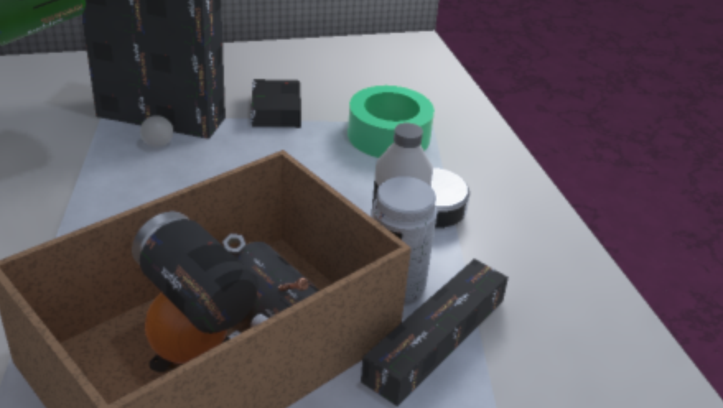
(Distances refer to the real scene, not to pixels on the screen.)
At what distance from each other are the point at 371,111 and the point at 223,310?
509 mm

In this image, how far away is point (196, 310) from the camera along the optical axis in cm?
70.1

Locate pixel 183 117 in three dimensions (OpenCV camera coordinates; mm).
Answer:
(-228, -113, 1104)

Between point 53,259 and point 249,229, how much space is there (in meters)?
0.212

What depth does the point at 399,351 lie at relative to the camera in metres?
0.789

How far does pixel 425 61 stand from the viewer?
133.6 centimetres

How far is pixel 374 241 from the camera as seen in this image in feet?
2.666

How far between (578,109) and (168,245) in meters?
2.282

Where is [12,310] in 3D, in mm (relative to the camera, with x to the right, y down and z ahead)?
(-285, 87, 724)

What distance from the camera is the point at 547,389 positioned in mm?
810

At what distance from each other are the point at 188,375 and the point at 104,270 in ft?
0.658

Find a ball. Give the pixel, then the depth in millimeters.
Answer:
[157, 130], 1068 millimeters

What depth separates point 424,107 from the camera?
44.24 inches

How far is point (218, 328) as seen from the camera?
0.724 metres

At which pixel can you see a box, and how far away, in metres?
[432,331], 0.810 metres

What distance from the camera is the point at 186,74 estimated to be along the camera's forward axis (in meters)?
1.063
